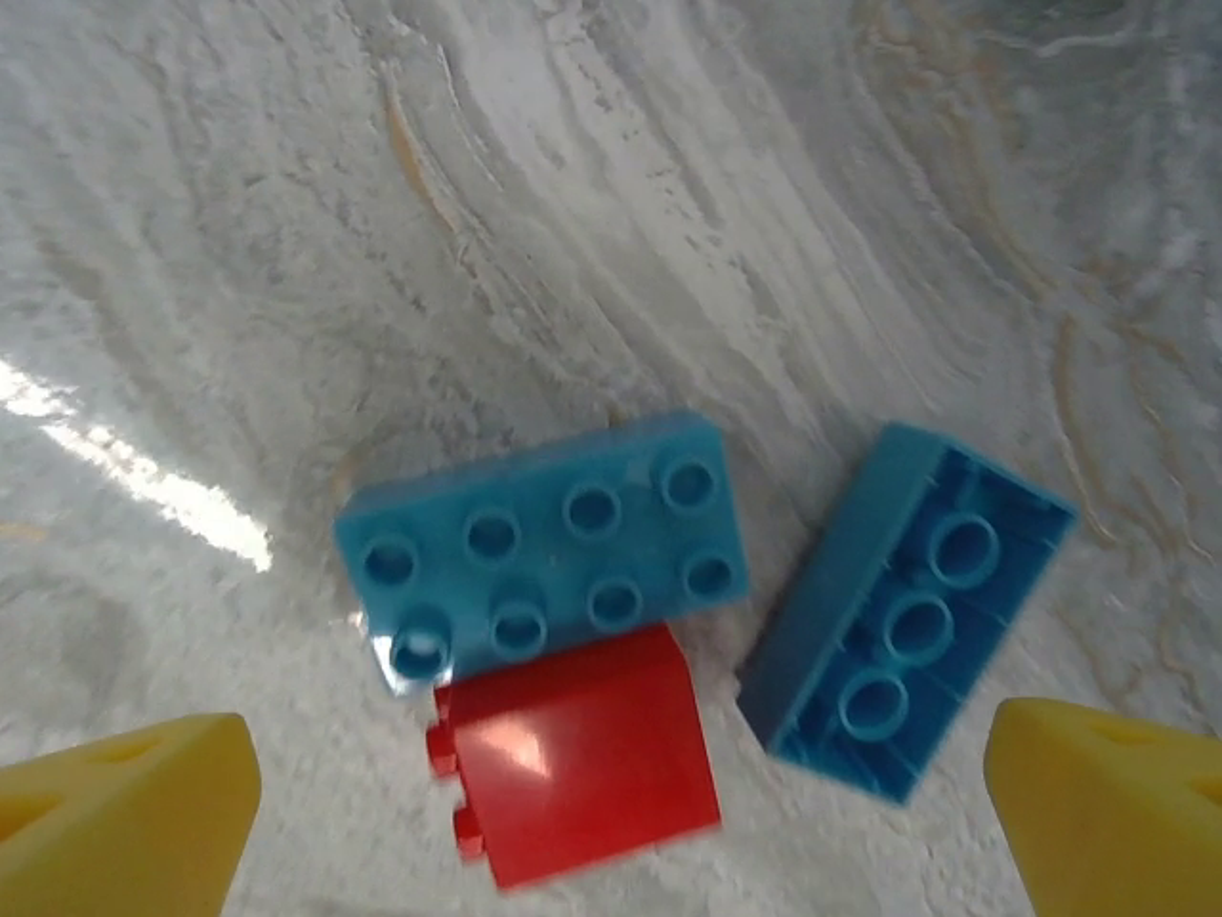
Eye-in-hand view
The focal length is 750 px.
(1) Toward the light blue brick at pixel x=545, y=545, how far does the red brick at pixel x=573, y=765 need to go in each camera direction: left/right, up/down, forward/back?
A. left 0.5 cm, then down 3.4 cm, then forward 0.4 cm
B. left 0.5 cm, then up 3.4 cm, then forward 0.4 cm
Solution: B.
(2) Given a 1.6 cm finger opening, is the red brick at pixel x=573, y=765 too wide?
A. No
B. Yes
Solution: B.
